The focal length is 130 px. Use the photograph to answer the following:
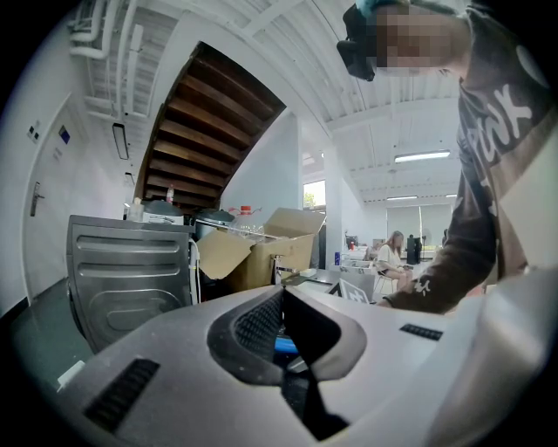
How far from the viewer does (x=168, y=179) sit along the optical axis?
5.198 feet

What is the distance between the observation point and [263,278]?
0.678m

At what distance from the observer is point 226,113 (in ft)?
4.120

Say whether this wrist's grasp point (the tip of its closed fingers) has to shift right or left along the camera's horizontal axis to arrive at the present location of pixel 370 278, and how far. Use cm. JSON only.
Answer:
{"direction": "right", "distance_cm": 58.6}

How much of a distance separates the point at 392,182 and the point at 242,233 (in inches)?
201.43

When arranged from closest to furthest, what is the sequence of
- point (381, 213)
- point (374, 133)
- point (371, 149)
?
point (374, 133) < point (371, 149) < point (381, 213)

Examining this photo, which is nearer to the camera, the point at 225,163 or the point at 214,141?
the point at 214,141

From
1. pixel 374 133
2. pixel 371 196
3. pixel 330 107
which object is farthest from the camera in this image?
pixel 371 196

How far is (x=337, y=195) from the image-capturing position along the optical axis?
6.351 feet

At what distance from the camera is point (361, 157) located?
102.64 inches

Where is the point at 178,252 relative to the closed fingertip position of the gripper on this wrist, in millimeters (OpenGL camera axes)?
(-432, -70, -349)

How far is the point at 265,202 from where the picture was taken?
5.506 ft

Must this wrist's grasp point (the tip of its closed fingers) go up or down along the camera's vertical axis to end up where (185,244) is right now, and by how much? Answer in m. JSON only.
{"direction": "down", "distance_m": 0.040}

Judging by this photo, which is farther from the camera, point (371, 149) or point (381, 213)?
point (381, 213)

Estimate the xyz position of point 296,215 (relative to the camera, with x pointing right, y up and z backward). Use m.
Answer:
(0.161, 0.076, -1.289)

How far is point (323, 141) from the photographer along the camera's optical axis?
1.926 meters

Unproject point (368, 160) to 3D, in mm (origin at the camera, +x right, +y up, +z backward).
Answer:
(2111, 1510, -2648)

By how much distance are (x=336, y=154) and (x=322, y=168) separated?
1.898 metres

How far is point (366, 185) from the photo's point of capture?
4053 millimetres

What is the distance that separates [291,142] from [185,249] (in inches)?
63.64

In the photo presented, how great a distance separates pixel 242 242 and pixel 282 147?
57.21 inches

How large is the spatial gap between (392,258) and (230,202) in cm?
289.2

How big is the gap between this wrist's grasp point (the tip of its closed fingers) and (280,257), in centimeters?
59.9

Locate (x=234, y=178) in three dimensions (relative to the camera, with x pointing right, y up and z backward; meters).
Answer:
(-0.838, 0.802, -2.236)

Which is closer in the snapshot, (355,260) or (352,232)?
(355,260)

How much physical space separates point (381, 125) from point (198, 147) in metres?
2.848

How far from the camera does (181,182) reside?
174.3cm
